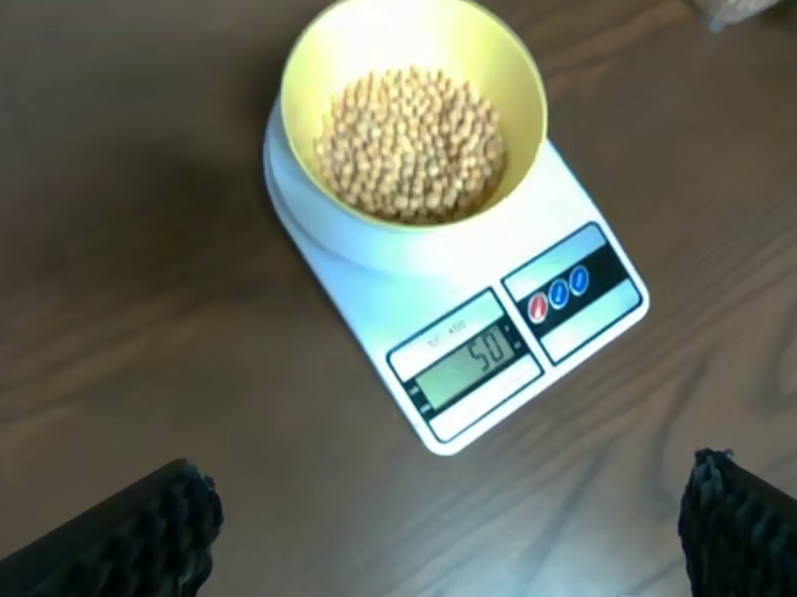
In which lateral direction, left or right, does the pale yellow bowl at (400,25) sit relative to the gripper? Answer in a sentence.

The pale yellow bowl at (400,25) lies to the gripper's left.

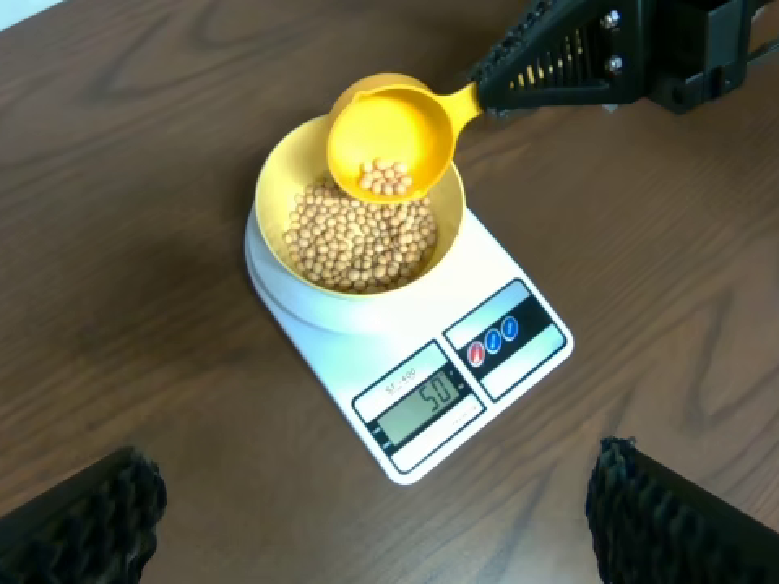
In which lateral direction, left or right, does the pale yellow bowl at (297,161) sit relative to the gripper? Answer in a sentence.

The pale yellow bowl at (297,161) lies to the gripper's left.

